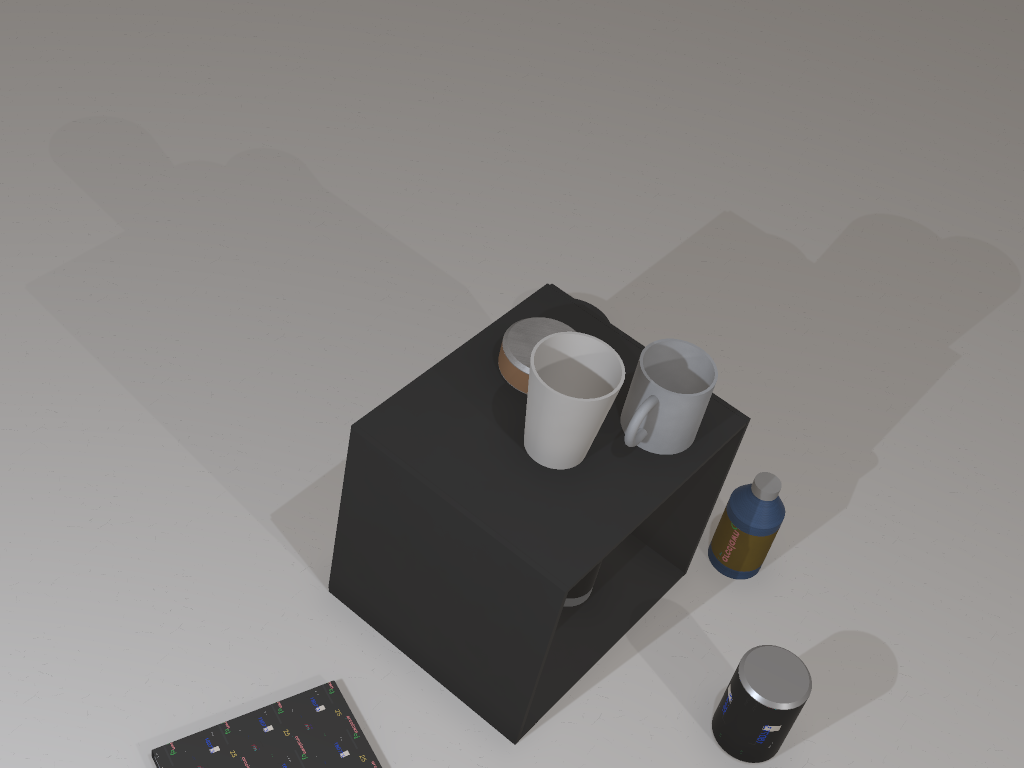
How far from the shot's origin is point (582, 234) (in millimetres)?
2093

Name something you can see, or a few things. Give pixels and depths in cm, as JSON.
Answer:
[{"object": "can", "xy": [761, 703], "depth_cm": 148.5}, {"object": "mug", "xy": [664, 410], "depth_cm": 143.7}]

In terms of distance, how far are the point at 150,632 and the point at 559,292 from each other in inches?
21.38

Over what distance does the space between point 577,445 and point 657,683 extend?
0.334 m

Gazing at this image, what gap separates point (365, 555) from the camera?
60.36 inches

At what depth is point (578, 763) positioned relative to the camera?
1527mm

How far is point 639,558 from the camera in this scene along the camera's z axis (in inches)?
67.42

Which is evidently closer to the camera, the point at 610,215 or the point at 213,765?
the point at 213,765

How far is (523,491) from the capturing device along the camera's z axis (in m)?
1.418

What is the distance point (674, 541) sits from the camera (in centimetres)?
169.3

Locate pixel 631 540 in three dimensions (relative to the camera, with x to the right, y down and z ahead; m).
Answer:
(0.134, 0.176, 1.728)

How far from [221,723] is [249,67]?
108.8 centimetres

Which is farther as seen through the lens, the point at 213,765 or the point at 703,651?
the point at 703,651

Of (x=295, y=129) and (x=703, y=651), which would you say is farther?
(x=295, y=129)

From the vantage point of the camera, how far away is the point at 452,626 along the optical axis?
1494mm

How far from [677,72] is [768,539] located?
3.212 feet

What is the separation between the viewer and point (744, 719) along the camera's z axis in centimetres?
151.4

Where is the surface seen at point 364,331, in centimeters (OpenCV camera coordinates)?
(-18.1, -6.5, 189.3)
